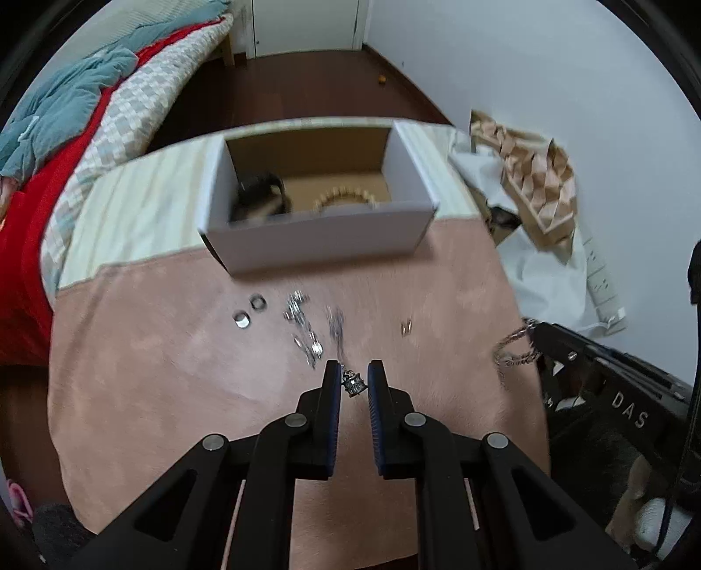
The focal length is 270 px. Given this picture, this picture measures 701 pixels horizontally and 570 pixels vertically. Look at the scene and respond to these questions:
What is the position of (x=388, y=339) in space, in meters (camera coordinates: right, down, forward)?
(0.030, 0.036, 0.224)

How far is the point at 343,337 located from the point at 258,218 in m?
0.148

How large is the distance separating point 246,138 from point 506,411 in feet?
1.196

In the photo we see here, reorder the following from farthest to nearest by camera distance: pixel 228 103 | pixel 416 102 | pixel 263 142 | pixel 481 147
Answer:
pixel 416 102 → pixel 228 103 → pixel 481 147 → pixel 263 142

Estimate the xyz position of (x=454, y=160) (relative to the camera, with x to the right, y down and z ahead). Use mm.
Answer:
(300, -403, 677)

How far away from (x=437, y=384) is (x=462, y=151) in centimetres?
79.0

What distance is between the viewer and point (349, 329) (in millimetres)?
224

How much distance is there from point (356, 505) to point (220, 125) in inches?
55.72

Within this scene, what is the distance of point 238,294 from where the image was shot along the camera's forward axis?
224 mm

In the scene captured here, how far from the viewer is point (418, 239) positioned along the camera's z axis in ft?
0.780

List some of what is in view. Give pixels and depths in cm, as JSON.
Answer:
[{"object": "pink cloth", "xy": [175, 395], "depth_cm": 18.4}, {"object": "pendant", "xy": [354, 382], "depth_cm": 13.1}, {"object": "white box", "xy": [320, 246], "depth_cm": 21.9}]

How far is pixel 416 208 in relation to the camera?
194mm

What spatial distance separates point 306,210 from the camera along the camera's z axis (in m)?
0.262

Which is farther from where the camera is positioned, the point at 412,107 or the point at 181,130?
the point at 412,107

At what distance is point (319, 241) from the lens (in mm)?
212

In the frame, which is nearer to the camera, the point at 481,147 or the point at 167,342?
the point at 167,342

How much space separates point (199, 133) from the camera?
3.081 feet

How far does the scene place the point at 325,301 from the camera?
23.1cm
